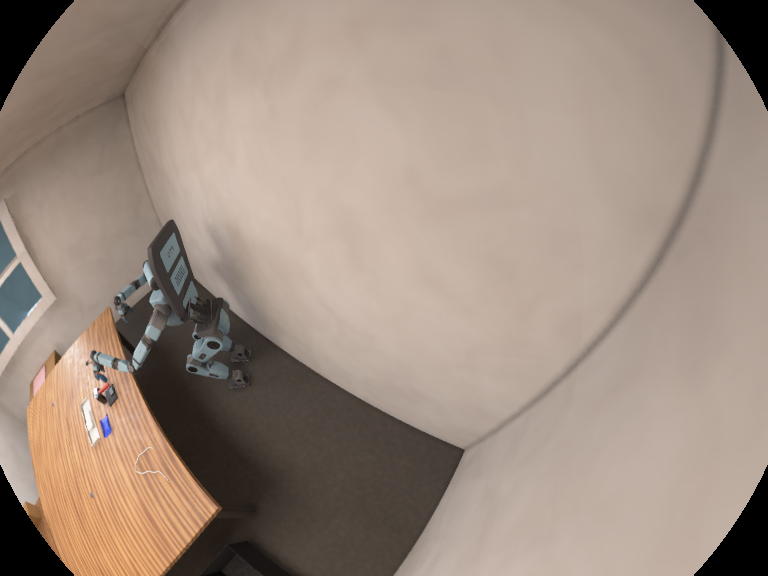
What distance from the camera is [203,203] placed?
145.9 cm

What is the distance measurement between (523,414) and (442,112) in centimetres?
125.4

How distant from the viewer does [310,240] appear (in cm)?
105.9

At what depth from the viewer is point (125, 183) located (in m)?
1.962

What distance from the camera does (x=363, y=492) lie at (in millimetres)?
1466

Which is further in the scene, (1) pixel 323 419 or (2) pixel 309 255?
(1) pixel 323 419

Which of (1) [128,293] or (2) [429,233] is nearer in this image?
(2) [429,233]

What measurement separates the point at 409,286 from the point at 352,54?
78.7 cm

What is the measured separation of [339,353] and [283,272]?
25.65 inches

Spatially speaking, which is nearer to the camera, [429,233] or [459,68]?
[459,68]

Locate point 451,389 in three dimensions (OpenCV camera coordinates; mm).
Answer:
(350, 526, 1217)

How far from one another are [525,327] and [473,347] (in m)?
0.246

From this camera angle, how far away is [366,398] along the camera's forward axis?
1966 mm

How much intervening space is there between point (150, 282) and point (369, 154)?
149.5 centimetres

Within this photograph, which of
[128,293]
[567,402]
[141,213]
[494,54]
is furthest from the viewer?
[141,213]

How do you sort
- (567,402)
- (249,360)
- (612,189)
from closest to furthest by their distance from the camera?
(612,189), (567,402), (249,360)

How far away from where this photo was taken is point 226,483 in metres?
1.355

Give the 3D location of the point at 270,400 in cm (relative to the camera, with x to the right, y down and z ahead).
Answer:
(-101.6, 100.7, 197.4)

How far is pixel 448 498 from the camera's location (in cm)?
128.3

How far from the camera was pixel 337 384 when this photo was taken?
6.966 feet

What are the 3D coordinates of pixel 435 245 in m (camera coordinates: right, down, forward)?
(0.157, -0.129, 0.757)

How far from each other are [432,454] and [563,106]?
2.174 meters

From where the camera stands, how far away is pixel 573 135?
0.372 m
